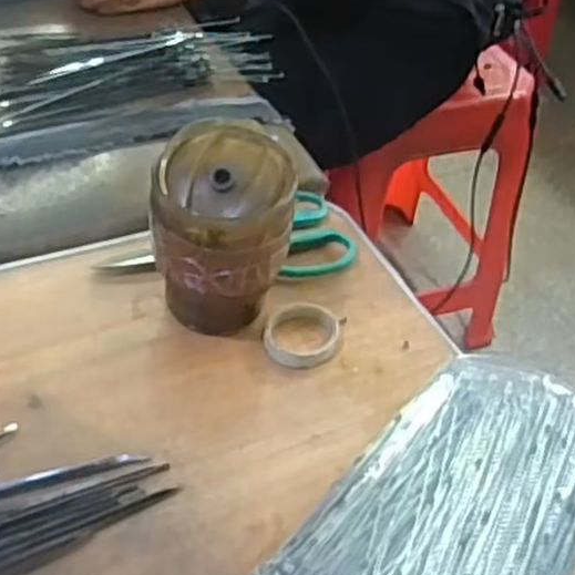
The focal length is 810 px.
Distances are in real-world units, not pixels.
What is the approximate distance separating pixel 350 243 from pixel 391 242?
1015 millimetres

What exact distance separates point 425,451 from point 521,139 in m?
0.791

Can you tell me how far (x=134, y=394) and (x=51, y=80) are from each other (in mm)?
330

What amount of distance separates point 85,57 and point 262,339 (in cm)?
34.1

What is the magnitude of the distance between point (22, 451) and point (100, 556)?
0.078 m

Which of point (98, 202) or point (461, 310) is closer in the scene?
point (98, 202)

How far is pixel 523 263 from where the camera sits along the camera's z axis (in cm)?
157.1

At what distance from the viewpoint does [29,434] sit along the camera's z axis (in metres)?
0.451

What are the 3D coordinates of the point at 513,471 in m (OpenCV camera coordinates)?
(0.112, 0.091, 0.425)

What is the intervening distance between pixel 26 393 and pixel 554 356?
111.9cm

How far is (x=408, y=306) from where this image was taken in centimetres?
56.8

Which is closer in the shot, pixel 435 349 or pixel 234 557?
pixel 234 557

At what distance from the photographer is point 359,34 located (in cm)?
91.9

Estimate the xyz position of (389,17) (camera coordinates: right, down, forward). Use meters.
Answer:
(0.117, -0.312, 0.925)

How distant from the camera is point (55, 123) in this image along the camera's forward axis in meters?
0.635

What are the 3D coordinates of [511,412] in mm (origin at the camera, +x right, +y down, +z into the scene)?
(120, 67, 456)

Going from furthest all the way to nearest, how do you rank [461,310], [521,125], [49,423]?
[461,310] → [521,125] → [49,423]

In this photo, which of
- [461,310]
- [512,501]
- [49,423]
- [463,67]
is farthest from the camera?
[461,310]

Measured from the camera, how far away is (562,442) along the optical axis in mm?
438

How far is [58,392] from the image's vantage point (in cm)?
47.5

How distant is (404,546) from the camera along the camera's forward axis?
39.5cm

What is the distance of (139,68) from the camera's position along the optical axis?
0.692 metres

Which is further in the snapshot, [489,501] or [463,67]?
[463,67]
